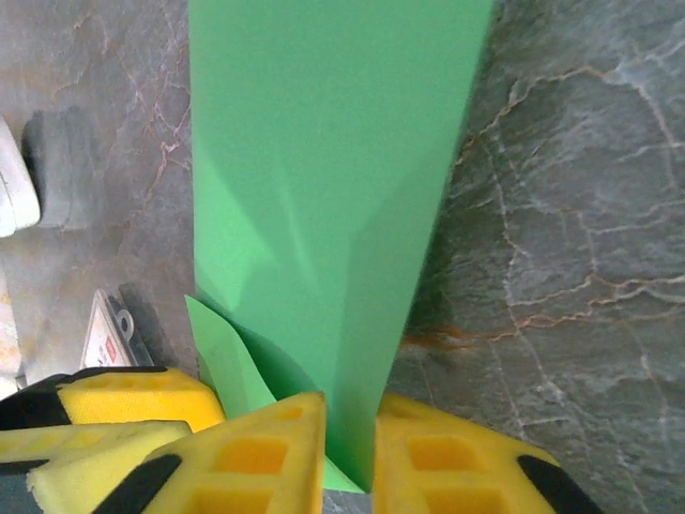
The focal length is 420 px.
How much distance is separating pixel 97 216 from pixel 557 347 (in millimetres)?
235

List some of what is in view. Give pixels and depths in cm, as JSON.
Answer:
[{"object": "paper", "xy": [322, 162], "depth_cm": 9.7}, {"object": "small white dark-bordered card", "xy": [108, 331], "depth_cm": 21.4}]

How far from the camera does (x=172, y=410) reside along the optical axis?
6.16 inches

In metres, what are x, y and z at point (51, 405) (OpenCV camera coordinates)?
(-0.112, 0.058, 0.158)

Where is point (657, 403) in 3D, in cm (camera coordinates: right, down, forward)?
(4.9, 2.4, 6.6)

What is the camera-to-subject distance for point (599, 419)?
0.235 feet

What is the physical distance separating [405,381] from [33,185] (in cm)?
32.4

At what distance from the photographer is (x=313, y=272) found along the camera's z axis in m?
0.106

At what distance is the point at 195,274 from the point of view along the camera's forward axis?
151 millimetres

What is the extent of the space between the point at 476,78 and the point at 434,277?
0.131ft

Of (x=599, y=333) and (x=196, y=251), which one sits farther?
(x=196, y=251)

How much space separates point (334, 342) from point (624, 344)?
0.200 feet

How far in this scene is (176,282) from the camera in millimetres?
175

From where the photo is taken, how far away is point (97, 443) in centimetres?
11.8

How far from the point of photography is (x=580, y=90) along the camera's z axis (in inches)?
2.58

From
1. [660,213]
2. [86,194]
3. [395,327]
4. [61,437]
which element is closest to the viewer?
[660,213]

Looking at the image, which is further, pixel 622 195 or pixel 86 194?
pixel 86 194

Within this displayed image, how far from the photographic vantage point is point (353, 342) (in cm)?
9.9
